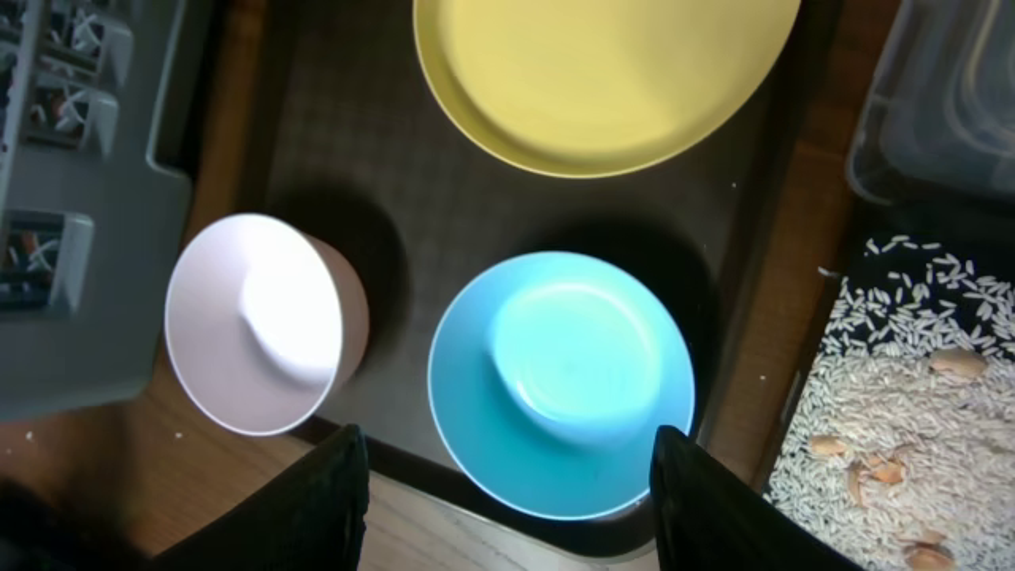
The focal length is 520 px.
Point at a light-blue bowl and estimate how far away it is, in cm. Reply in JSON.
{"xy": [562, 375], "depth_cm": 26.7}
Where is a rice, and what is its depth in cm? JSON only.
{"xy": [879, 402], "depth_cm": 22.8}
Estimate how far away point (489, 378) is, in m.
0.27
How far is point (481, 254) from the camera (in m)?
0.28
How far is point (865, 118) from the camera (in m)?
0.23
